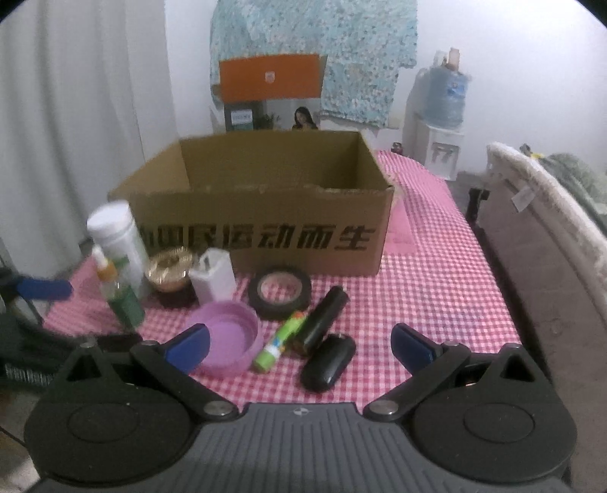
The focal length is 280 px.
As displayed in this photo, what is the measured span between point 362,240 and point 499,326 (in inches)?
7.06

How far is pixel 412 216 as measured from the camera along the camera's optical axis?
413mm

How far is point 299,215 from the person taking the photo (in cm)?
27.0

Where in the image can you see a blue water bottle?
[445, 99]

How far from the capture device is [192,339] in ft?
0.356

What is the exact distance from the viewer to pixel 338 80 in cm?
153.3

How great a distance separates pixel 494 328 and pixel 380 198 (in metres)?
0.185

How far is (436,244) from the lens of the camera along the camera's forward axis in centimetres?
36.4

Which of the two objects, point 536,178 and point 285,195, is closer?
point 285,195

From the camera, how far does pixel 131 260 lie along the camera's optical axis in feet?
0.865

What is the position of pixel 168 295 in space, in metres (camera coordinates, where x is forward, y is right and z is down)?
(0.272, -0.137, 0.035)

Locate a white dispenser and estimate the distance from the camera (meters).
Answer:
[440, 152], 1.512 meters

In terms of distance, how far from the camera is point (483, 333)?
0.809 ft

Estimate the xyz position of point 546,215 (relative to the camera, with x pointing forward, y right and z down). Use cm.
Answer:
(42.9, 51.2, -9.7)

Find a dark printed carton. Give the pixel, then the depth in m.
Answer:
(242, 118), 1.146 m

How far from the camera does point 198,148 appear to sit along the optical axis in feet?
1.422

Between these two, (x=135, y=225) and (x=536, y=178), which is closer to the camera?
(x=135, y=225)

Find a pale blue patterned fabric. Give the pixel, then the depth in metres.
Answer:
(341, 49), 1.405 metres

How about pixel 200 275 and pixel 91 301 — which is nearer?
pixel 200 275

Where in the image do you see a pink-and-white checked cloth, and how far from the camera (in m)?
(436, 273), 0.318 m

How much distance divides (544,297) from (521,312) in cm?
8.6

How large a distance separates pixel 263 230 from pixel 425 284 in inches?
7.43
